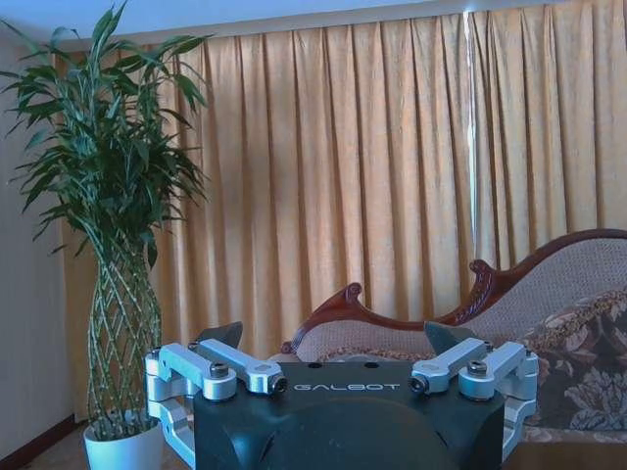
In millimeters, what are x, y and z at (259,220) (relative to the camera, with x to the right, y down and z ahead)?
(-327, -114, 2298)

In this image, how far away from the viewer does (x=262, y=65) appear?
2285 millimetres

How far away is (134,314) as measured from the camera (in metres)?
1.65

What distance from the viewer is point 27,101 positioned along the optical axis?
1.81 m

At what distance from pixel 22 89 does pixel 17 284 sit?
101.2 cm

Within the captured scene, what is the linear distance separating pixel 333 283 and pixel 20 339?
68.01 inches

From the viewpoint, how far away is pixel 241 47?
229.4cm

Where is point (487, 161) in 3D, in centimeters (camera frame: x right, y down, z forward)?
(98.4, -44.9, 218.1)

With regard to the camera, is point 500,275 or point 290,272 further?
point 290,272

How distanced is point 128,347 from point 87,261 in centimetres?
97.3

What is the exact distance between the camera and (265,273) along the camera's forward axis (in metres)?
2.31

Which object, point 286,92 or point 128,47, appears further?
point 286,92

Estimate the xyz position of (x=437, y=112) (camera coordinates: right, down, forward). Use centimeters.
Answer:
(70.3, -73.1, 219.3)

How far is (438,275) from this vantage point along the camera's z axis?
7.242 ft

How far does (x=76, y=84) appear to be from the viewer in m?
1.58

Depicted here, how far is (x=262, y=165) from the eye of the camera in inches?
90.18

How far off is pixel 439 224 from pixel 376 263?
419 mm

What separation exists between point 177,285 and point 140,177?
0.89 m

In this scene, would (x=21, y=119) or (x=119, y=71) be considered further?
(x=21, y=119)

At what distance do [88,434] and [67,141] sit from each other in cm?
122.6

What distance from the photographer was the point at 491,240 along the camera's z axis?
217.8 cm
